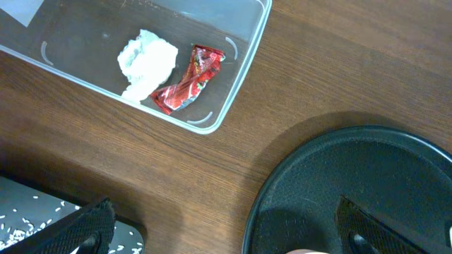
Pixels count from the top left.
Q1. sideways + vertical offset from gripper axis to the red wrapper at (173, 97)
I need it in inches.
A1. 2.7 inches left / 0.9 inches down

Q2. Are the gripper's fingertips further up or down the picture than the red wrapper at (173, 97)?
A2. down

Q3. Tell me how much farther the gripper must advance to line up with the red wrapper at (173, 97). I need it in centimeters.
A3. 21.3 centimeters

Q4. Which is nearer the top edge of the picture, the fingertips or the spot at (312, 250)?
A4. the fingertips

